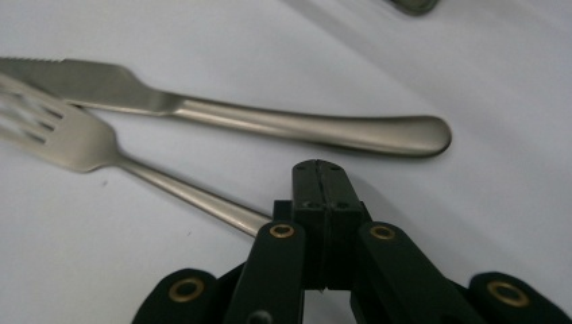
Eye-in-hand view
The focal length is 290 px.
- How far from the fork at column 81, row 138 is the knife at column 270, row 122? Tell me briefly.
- Around 7.7 centimetres.
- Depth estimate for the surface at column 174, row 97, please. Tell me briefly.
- 12.0 centimetres.
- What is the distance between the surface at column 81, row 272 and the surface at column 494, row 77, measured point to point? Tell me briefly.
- roughly 18.1 centimetres
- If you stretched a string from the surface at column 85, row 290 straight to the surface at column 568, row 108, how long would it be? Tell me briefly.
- Around 20.0 centimetres, point to point.
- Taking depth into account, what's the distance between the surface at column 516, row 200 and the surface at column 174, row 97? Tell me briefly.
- roughly 13.9 centimetres
